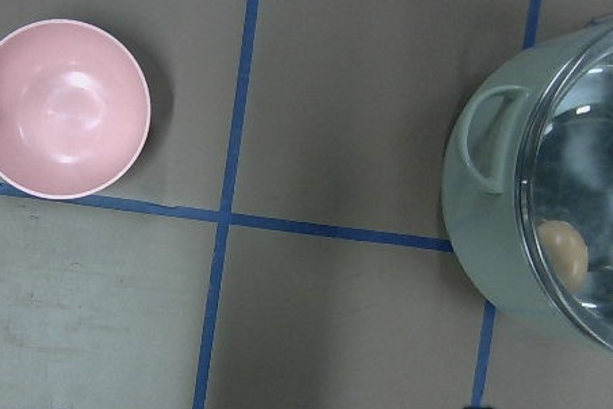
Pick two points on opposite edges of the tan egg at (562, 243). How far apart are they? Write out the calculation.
True size ≈ 5.4 cm
Edge pixels: (551, 221), (582, 283)
Apparent size = √((582 - 551)² + (283 - 221)²) = 69 px
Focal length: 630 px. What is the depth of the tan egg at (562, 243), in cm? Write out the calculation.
Depth = focal length · true size / apparent size = 630 · 5.4 / 69 = 49.3 cm
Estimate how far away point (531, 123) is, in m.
0.413
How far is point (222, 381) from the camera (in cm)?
53.9
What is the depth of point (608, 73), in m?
0.486
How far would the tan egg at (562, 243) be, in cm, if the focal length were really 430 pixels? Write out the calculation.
Depth = focal length · true size / apparent size = 430 · 5.4 / 69 = 33.7 cm
